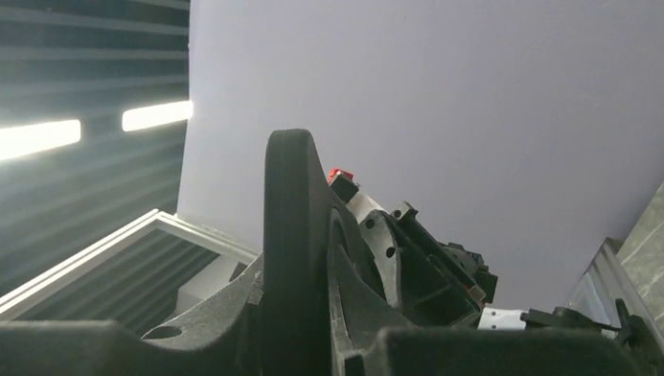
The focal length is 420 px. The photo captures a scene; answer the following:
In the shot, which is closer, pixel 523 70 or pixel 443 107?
pixel 523 70

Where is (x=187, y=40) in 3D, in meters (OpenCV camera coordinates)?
(-0.986, -0.998, 2.809)

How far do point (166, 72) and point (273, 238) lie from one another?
2.946 m

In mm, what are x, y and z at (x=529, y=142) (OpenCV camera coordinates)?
(335, -77, 717)

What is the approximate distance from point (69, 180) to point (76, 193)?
0.108m

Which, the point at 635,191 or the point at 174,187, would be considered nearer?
the point at 635,191

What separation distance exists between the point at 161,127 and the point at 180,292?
161.1cm

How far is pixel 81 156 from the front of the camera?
2349 mm

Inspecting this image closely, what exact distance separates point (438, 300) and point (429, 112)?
53.4 centimetres

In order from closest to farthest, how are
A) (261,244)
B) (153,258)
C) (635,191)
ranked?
(635,191), (261,244), (153,258)

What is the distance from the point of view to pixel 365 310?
0.278 feet

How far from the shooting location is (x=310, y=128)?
838 millimetres

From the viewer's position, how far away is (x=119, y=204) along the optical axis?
275.7cm

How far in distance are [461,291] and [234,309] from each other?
0.230m

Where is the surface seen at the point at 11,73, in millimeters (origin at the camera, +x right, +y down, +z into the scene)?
(-1445, -517, 1825)

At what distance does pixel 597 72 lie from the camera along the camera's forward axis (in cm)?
65.4

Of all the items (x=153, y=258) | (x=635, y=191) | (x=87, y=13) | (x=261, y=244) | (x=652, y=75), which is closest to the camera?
(x=652, y=75)

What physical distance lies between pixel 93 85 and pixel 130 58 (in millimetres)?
294

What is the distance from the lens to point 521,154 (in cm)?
72.9

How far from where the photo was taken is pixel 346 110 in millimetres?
803

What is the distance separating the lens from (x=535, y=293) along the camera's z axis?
80.2 cm

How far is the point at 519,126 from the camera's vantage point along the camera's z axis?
714 mm

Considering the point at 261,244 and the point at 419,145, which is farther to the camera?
the point at 261,244
